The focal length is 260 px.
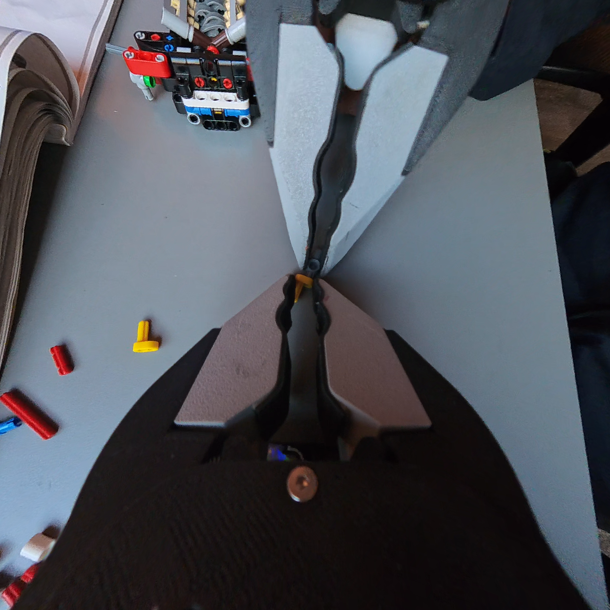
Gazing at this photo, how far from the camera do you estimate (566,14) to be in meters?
0.170

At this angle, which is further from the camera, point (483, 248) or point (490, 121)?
point (490, 121)

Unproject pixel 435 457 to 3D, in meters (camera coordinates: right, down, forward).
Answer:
(0.029, 0.034, 0.058)

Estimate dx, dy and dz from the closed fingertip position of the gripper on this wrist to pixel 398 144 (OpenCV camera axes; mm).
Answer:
(40, -53, -44)

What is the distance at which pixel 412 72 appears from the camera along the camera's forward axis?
9.7cm

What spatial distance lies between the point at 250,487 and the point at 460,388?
5.65 inches

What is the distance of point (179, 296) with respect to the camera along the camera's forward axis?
0.145 metres

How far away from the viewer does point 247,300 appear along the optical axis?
0.489 ft

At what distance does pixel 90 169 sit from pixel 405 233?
0.201m

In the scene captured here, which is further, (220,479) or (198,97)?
(198,97)

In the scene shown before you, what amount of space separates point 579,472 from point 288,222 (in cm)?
21.6

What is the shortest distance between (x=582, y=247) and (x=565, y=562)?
202 millimetres

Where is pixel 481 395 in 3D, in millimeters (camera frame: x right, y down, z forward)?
(104, 53, 150)

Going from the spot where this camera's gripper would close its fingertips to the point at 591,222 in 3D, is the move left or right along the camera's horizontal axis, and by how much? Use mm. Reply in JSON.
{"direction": "right", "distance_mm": 217}

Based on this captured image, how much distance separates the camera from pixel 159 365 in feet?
0.447

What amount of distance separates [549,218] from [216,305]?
0.236m

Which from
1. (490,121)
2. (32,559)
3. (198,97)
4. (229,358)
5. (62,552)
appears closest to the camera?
(62,552)

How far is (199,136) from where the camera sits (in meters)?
0.169

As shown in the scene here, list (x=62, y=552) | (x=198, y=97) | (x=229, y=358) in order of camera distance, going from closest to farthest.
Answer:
(x=62, y=552) → (x=229, y=358) → (x=198, y=97)

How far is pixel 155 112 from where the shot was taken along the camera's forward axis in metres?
0.169

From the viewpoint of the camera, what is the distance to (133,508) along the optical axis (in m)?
0.047

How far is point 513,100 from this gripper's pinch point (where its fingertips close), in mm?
229

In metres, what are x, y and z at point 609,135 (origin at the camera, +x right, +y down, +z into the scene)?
(0.397, -0.222, 0.334)

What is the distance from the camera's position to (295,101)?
4.20 inches

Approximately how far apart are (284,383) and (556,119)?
175.6 cm

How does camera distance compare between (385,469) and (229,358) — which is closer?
(385,469)

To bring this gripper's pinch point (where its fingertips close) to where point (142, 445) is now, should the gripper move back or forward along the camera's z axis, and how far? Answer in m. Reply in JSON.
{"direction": "back", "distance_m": 0.093}
